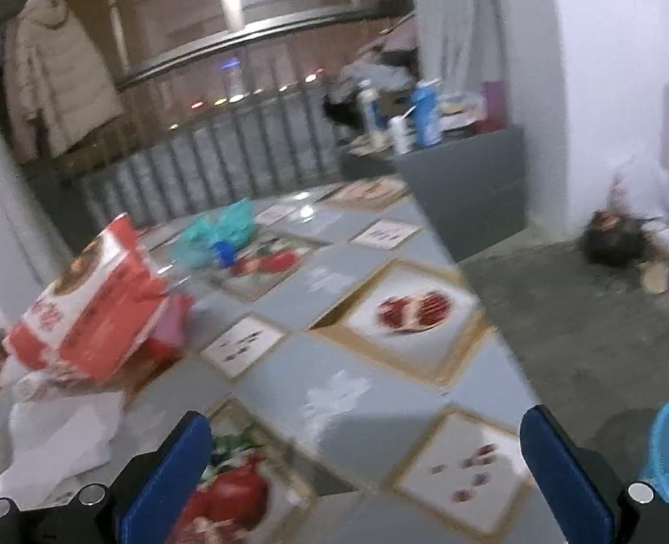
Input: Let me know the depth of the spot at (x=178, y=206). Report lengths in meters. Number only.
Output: 2.407
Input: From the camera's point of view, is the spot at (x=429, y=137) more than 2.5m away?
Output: nope
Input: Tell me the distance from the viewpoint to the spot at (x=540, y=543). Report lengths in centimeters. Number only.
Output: 12.3
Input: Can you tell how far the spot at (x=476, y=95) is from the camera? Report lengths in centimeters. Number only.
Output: 129.0
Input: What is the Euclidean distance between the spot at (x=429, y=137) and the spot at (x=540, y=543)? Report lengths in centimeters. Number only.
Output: 105.3
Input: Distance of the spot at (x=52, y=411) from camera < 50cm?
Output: yep
